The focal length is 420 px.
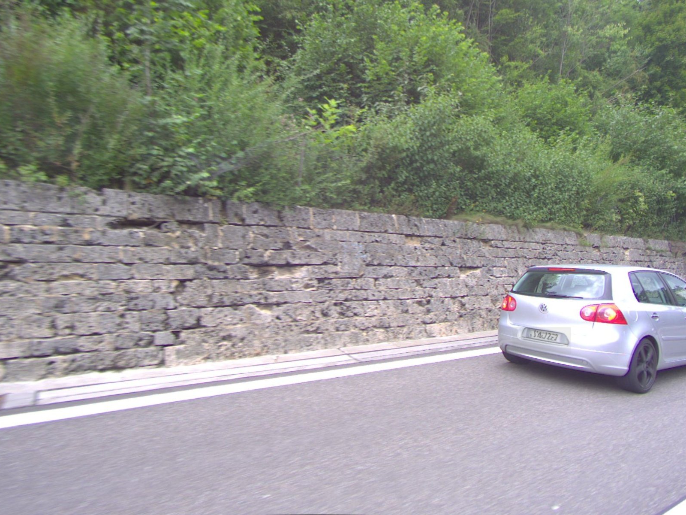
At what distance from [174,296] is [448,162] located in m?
6.11

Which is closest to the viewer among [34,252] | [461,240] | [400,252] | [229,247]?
[34,252]

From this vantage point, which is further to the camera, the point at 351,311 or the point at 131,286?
the point at 351,311

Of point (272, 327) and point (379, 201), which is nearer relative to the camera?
point (272, 327)

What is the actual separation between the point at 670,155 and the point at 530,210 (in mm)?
7716

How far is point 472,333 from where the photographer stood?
502 centimetres

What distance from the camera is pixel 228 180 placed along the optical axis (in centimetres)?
691

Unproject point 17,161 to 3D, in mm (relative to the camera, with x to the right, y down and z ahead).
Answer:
(-4093, -1162, 5101)

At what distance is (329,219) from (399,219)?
65.0 inches

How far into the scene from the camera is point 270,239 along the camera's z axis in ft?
21.6

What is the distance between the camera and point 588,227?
1288 cm

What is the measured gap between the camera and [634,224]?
48.4ft

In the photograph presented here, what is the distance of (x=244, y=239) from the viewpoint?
20.8 ft

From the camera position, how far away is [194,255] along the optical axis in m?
5.80

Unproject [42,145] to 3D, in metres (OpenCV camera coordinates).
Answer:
(-3.82, -1.36, 5.17)

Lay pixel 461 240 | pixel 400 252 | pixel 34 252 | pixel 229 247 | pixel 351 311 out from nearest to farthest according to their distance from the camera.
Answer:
pixel 34 252, pixel 229 247, pixel 351 311, pixel 400 252, pixel 461 240

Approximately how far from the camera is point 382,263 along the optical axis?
7.72 metres

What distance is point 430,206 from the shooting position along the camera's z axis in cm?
899

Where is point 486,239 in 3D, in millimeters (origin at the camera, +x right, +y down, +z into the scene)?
(3185, -392, 9592)

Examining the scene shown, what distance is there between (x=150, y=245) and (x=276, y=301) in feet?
6.43

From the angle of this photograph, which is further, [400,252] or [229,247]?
[400,252]

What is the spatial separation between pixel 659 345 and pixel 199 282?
19.3 feet

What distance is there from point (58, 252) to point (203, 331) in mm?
1991
